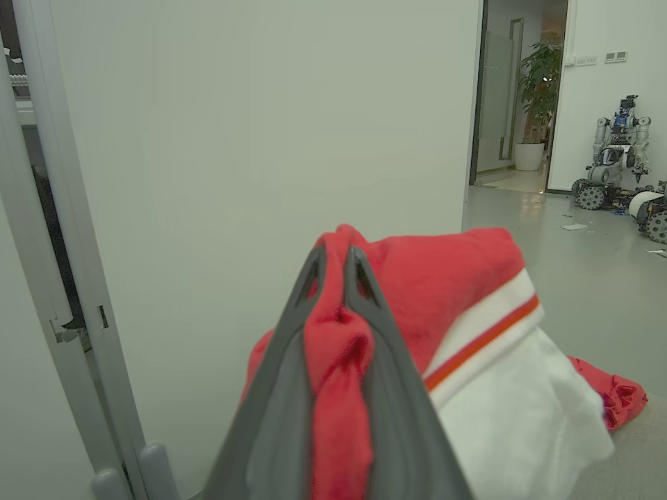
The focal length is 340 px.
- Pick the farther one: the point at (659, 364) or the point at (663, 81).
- The point at (663, 81).
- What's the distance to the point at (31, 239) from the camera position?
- 0.40 m.
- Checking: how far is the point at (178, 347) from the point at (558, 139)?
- 4.06 m.
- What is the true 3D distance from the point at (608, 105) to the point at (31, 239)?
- 4.08 m.
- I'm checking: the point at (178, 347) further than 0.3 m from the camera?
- Yes.
